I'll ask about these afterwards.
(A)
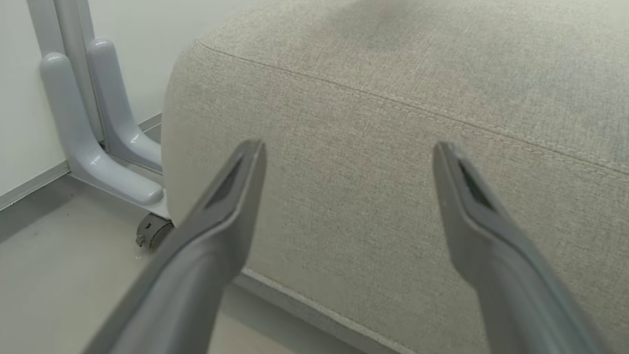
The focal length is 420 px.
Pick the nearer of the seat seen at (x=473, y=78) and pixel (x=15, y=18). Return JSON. {"answer": "seat seen at (x=473, y=78)"}
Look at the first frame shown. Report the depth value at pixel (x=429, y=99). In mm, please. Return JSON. {"answer_mm": 284}
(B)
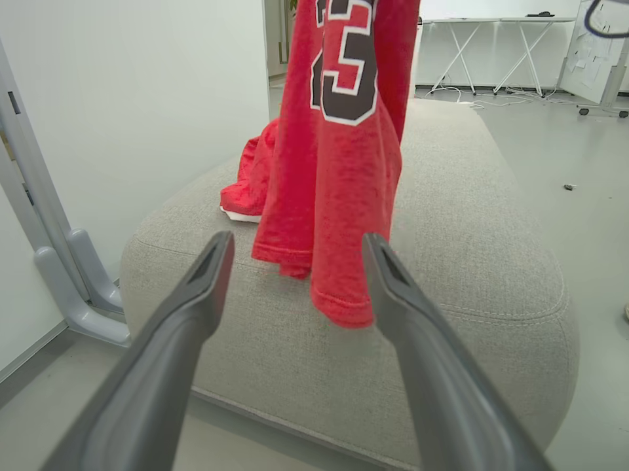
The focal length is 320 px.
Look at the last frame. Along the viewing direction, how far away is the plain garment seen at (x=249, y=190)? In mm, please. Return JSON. {"answer_mm": 355}
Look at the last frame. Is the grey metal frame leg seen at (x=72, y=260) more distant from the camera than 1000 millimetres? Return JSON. {"answer": false}
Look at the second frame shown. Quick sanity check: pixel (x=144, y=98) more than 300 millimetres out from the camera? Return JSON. {"answer": true}
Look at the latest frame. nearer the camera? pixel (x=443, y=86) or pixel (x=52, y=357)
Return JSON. {"answer": "pixel (x=52, y=357)"}
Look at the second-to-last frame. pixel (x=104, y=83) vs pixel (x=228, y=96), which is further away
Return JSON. {"answer": "pixel (x=104, y=83)"}
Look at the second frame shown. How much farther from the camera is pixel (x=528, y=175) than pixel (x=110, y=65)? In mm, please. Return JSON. {"answer_mm": 728}
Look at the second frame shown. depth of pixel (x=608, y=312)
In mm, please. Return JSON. {"answer_mm": 684}
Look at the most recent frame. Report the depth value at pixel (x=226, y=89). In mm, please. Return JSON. {"answer_mm": 956}
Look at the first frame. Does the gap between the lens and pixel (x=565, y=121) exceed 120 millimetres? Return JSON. {"answer": true}
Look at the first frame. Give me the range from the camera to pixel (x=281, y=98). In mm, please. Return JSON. {"answer_mm": 319}
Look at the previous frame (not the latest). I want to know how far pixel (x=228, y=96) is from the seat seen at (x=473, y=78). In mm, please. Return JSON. {"answer_mm": 189}
